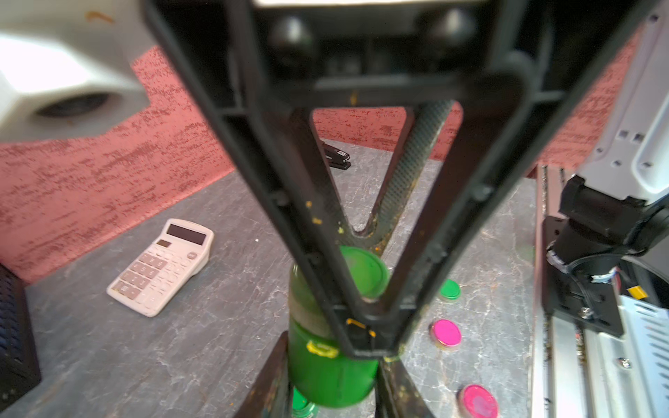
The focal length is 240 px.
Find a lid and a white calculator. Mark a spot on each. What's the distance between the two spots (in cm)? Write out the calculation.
Lid: at (477, 401), depth ≈ 23.3 cm
White calculator: at (175, 257), depth ≈ 40.0 cm
Difference across the image ≈ 42.3 cm
Depth difference = 40.0 - 23.3 = 16.7 cm
Straight-line distance = √(difference across the image² + depth difference²) = √(42.3² + 16.7²) = 45.5 cm
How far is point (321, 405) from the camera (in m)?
0.069
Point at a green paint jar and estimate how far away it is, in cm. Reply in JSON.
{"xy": [333, 379], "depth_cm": 6.7}
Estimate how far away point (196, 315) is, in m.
0.341
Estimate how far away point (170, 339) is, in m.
0.318
